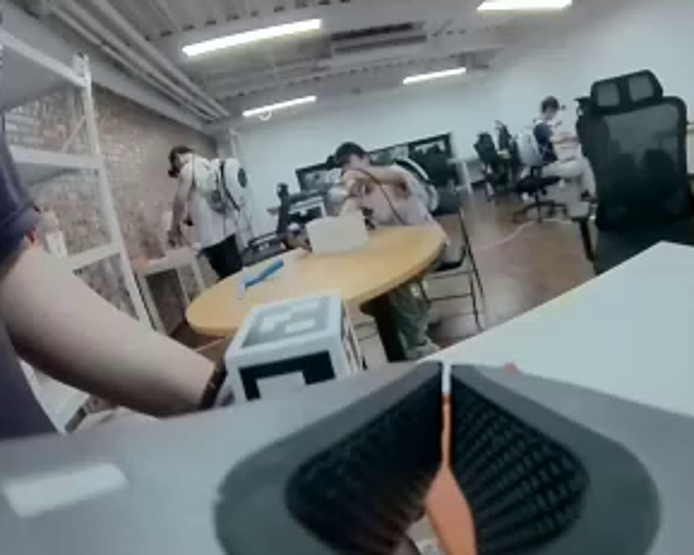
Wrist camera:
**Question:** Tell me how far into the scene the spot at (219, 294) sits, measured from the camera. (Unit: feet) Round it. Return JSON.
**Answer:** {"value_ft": 5}

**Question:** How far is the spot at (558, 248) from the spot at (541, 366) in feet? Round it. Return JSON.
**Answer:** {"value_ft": 9}

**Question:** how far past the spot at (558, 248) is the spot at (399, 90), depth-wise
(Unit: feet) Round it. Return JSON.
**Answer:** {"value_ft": 6}

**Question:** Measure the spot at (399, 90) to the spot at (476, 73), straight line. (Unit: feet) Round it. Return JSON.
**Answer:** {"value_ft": 4}

